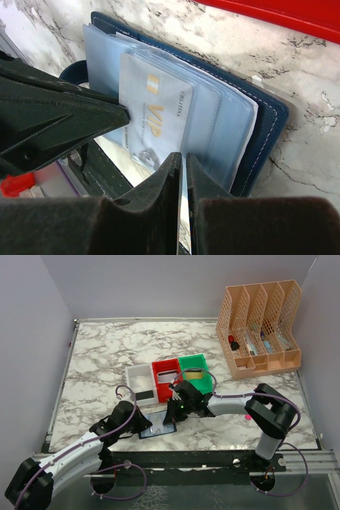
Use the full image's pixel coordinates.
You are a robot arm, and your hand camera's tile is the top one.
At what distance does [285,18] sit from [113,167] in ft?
0.76

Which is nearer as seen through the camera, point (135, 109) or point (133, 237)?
point (133, 237)

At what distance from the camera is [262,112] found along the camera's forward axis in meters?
0.10

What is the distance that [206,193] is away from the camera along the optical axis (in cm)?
8.0

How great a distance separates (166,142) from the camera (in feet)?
0.52

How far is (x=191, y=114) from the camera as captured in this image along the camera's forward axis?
13.3cm

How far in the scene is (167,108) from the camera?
0.14 metres

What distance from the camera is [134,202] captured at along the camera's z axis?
0.07 m

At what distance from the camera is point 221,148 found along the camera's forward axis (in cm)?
12.6

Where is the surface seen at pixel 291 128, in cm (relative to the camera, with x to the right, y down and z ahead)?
(5.6, 0.1, 10.1)

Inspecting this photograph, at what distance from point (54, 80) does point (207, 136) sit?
103 mm

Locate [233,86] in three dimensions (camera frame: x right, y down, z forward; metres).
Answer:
(0.031, -0.020, 0.111)

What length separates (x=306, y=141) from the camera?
0.321 ft

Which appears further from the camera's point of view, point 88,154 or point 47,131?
point 88,154

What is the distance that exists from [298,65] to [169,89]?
0.07 metres

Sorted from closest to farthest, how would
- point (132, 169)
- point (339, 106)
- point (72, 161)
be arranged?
point (339, 106) → point (132, 169) → point (72, 161)

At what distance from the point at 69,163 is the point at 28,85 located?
0.860 feet
